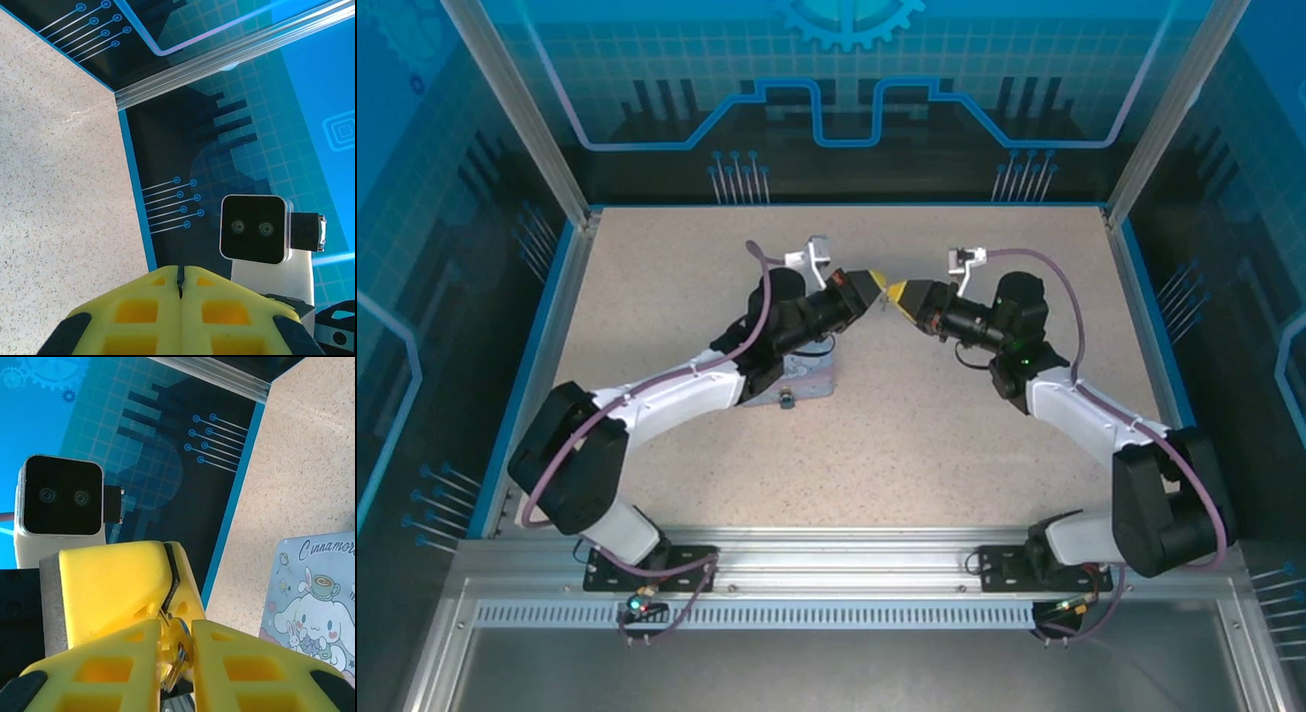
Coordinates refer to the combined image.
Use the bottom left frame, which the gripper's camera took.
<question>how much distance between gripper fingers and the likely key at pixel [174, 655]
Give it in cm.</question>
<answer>0.9 cm</answer>
